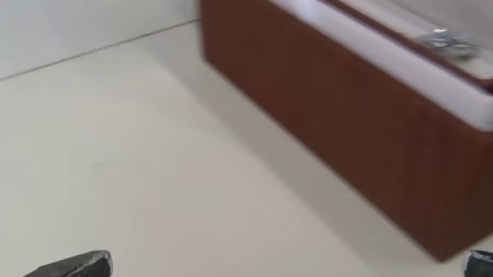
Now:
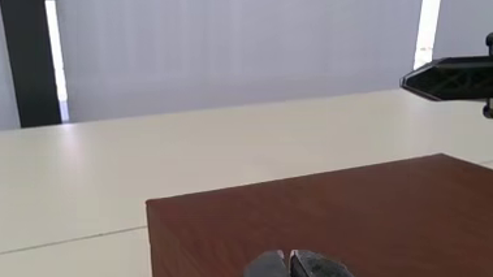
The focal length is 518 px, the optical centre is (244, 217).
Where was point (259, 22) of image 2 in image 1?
out of view
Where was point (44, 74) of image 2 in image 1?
out of view
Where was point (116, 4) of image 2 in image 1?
out of view
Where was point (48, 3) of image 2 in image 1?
out of view
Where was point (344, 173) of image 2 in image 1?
out of view
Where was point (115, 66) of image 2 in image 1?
out of view
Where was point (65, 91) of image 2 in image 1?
out of view
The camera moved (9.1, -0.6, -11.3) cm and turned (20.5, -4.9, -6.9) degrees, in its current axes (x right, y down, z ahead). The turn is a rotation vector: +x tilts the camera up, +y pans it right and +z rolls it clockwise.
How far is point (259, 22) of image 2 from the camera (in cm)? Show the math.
Match in image 1: out of view, so can't triangulate
Estimated depth ≈ 102.1 cm
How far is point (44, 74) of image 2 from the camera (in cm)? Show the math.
Match in image 1: out of view, so can't triangulate
Estimated depth ≈ 85.6 cm
